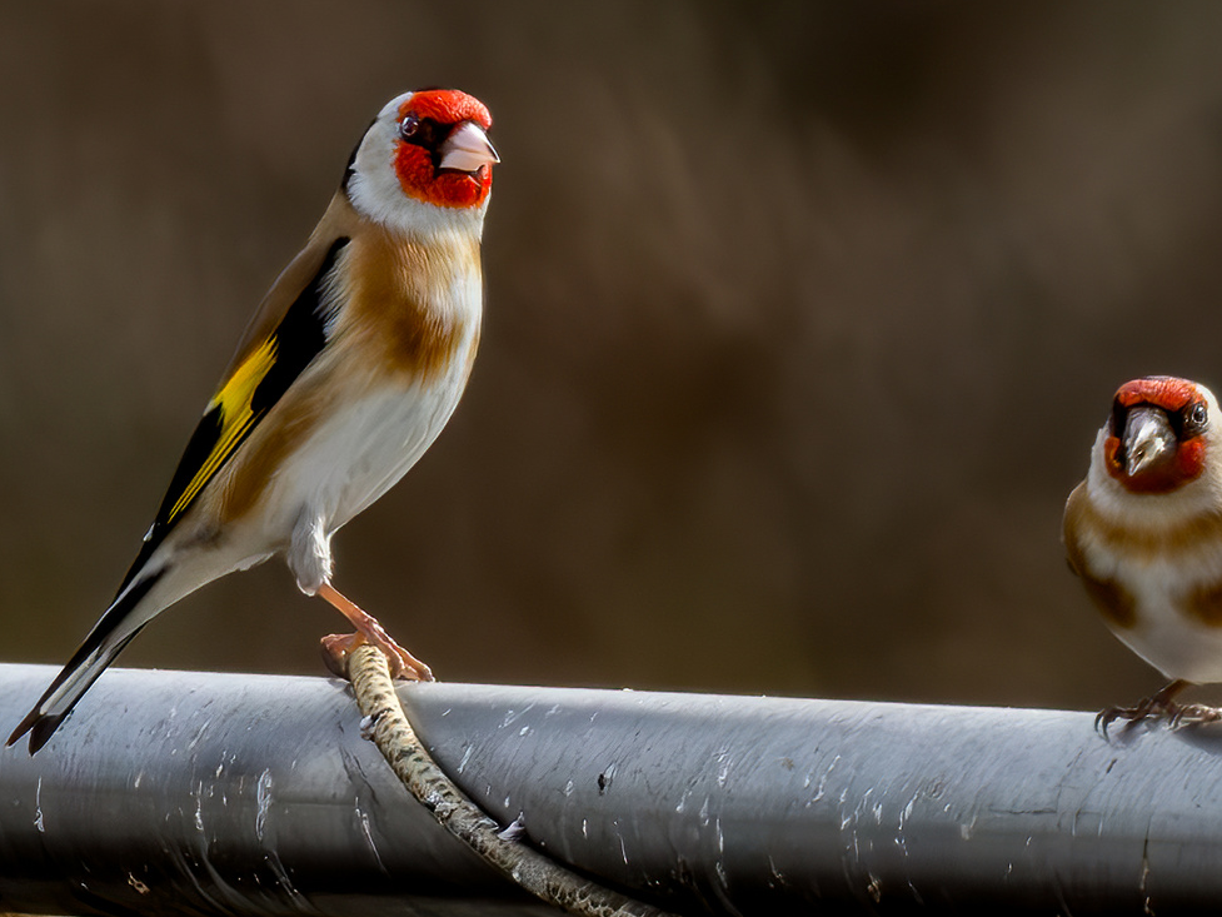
Estimate the physical length of the perched bird at x=325, y=383 from the picture.
A: 6.4 cm B: 3.2 cm C: 12.7 cm
C
